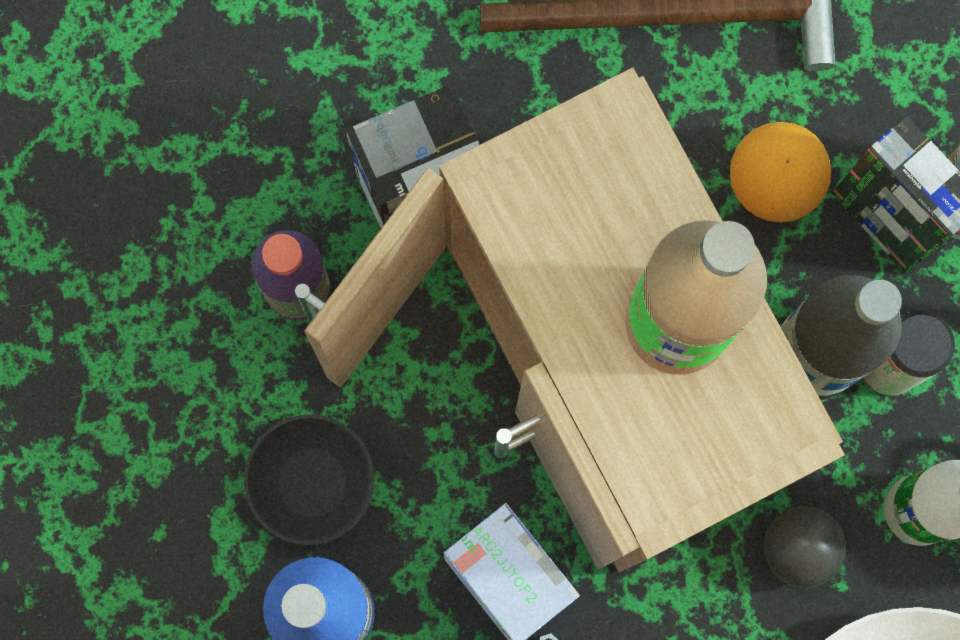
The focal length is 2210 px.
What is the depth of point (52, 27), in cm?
189.8
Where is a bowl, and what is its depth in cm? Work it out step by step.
Pixel: (309, 479)
Endpoints: (280, 537), (338, 421)
Size in the image = √((338 − 280)² + (537 − 421)²) = 130 px
True size ≈ 10.6 cm
Depth = focal length × true size ÷ size in the image = 2210 × 10.6 ÷ 130 = 180.2 cm
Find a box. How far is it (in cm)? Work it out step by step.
Pixel: (510, 575)
Endpoints: (473, 529), (546, 621)
Size in the image = √((546 − 473)² + (621 − 529)²) = 117 px
True size ≈ 8.9 cm
Depth = focal length × true size ÷ size in the image = 2210 × 8.9 ÷ 117 = 168.1 cm
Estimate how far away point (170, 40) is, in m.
1.898
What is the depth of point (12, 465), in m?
1.843
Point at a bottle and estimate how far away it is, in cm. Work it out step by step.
Pixel: (695, 296)
Endpoints: (644, 270), (748, 321)
Size in the image = √((748 − 644)² + (321 − 270)²) = 116 px
True size ≈ 7.3 cm
Depth = focal length × true size ÷ size in the image = 2210 × 7.3 ÷ 116 = 139.1 cm
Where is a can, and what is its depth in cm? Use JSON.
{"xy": [914, 354], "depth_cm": 172.8}
